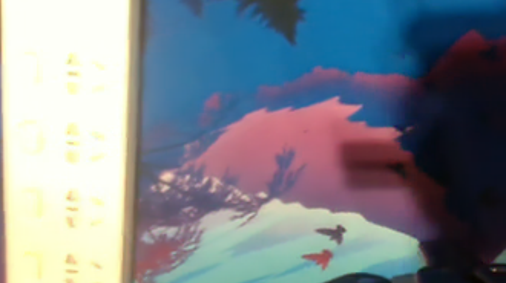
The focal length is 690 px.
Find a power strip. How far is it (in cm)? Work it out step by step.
Pixel: (71, 3)
Edges: (3, 132), (135, 132)
Span in pixels = 135 − 3 = 132 px
True span ≈ 7.5 cm
Distance = focal length × true span ÷ span in pixels = 690 × 7.5 ÷ 132 = 39.2 cm
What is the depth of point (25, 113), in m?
0.40
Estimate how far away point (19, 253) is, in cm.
42.8
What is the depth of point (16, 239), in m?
0.43
